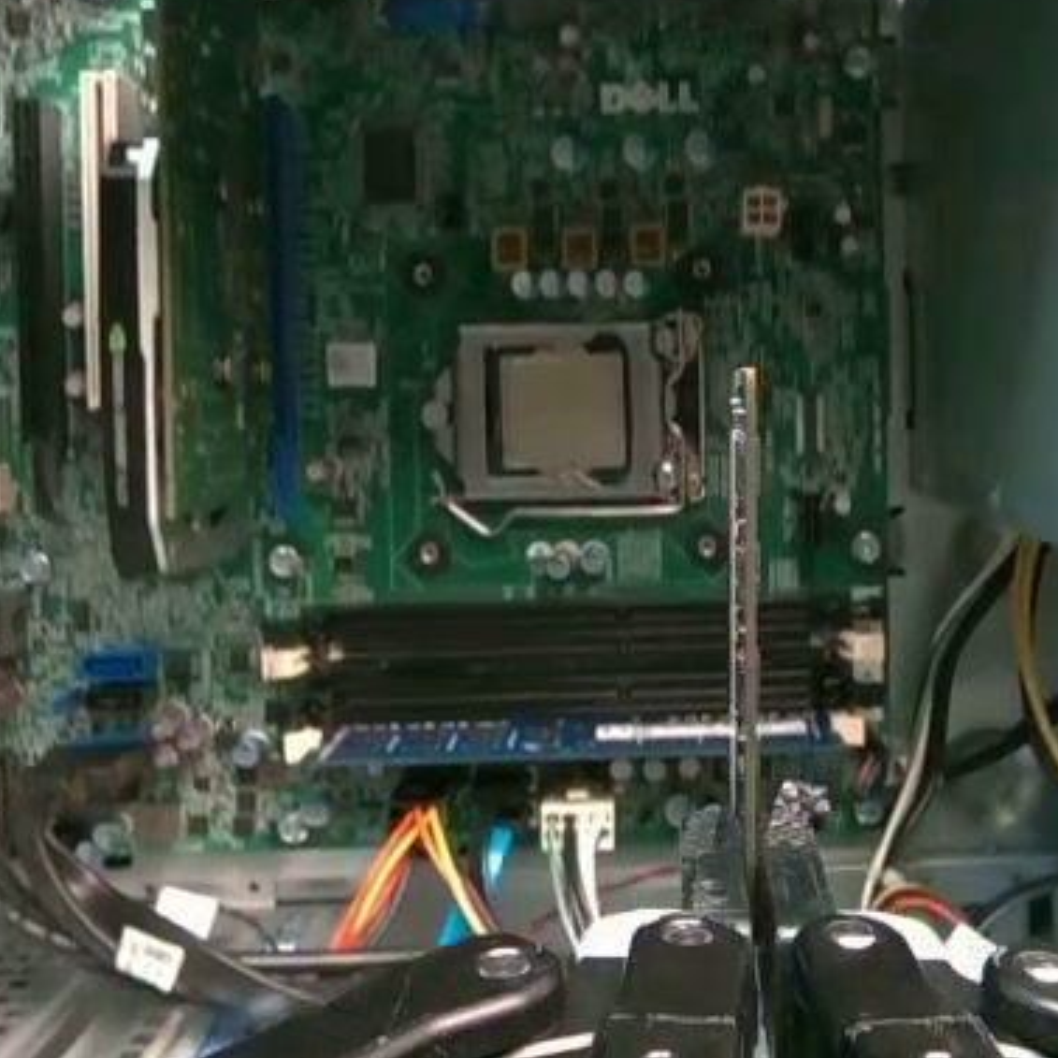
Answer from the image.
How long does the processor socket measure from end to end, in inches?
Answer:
2.8 in
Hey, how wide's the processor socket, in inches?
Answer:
1.8 in
